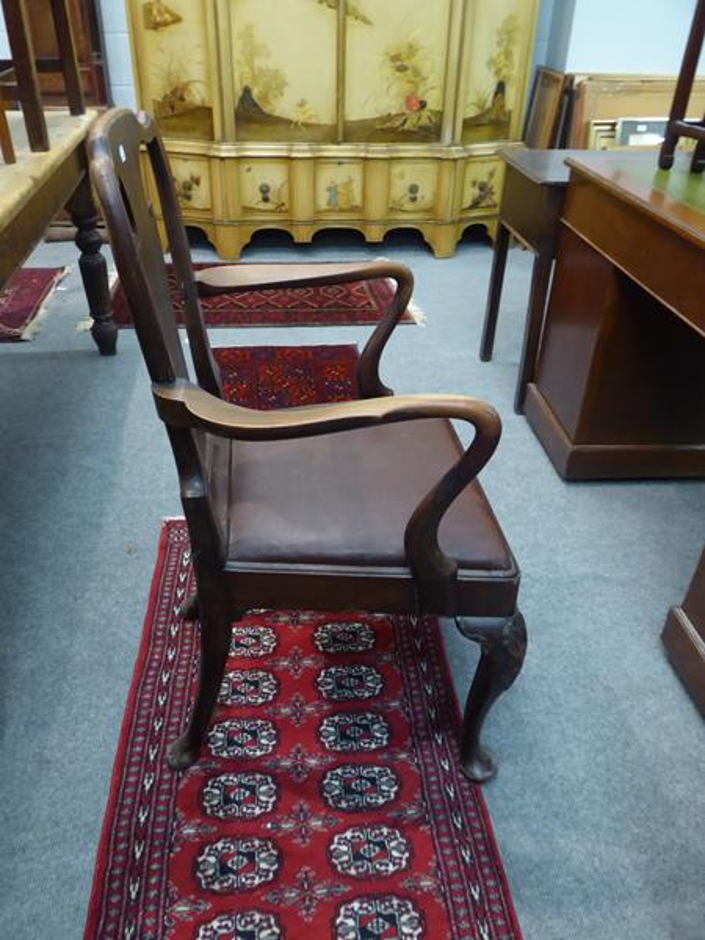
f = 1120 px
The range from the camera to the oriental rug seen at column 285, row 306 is 4.01 m.
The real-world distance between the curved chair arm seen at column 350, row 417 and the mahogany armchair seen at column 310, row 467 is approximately 0.34 m.
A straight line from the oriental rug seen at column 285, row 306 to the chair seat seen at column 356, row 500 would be 2.25 m long.
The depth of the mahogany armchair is 1.94 m.
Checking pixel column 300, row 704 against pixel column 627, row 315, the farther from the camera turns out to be pixel column 627, row 315.
